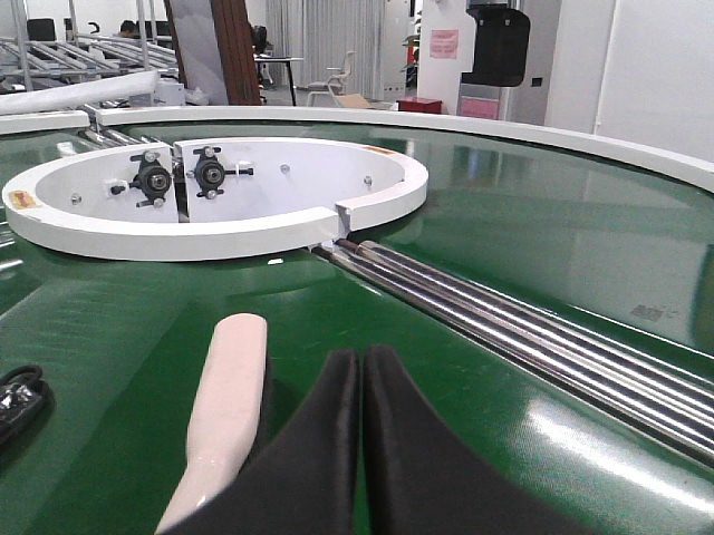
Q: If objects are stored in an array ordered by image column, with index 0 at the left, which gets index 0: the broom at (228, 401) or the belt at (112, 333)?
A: the belt
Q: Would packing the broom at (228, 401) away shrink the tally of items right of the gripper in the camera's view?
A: no
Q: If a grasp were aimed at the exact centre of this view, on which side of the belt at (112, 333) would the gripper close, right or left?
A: right
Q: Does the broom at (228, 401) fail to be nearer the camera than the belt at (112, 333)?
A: no
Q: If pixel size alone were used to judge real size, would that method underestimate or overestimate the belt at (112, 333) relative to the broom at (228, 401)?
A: underestimate
